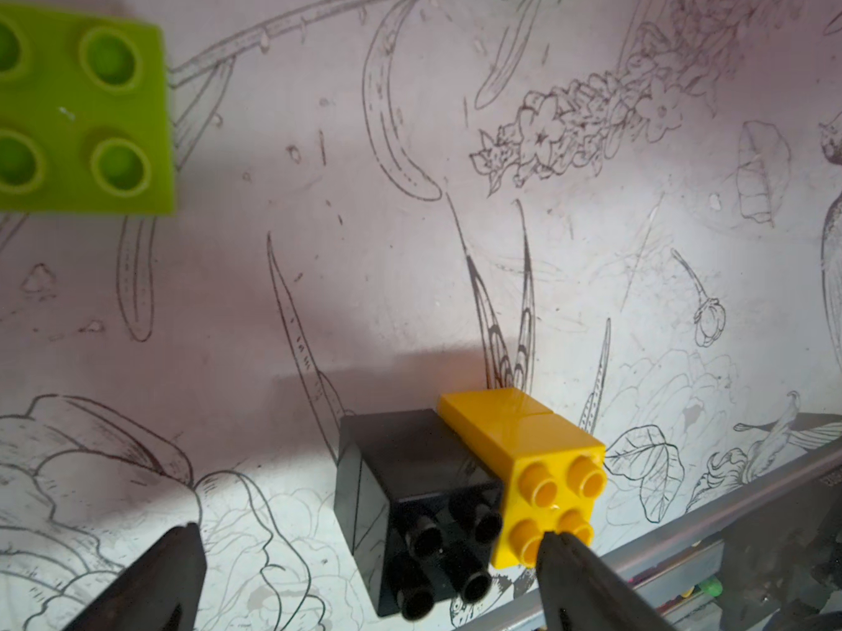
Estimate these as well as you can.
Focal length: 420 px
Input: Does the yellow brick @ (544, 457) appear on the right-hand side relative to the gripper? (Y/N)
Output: Y
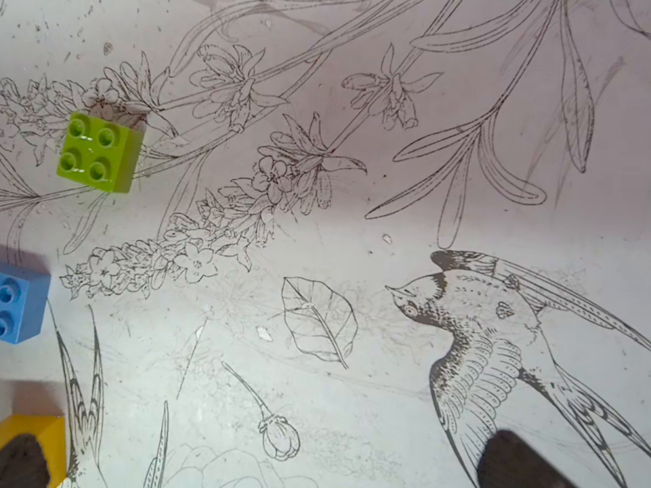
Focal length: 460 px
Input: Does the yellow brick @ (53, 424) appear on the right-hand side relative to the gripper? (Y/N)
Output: N
